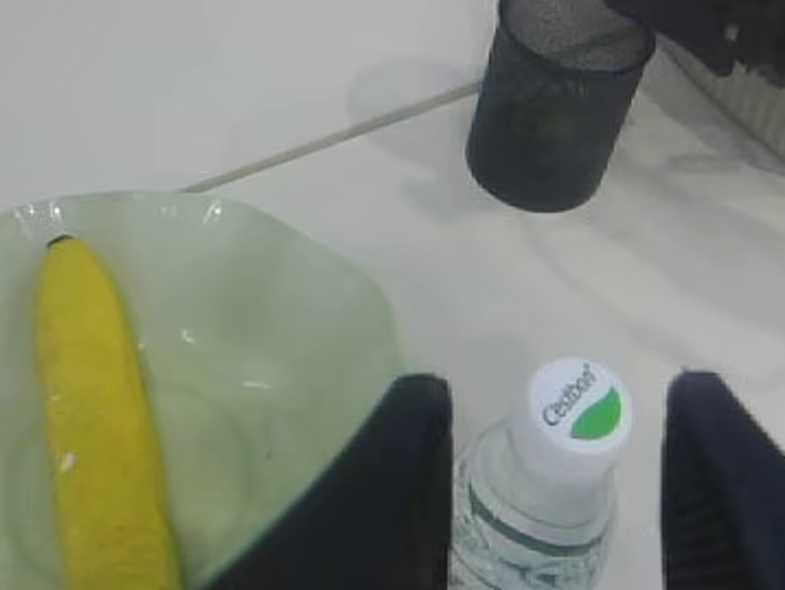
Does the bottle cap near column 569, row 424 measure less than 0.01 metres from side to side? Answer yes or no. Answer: no
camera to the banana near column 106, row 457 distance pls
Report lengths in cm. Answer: approx. 39.4 centimetres
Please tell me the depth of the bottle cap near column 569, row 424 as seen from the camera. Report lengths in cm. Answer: approx. 28.9 centimetres
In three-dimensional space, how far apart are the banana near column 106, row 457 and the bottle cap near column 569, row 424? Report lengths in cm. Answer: approx. 19.9 centimetres
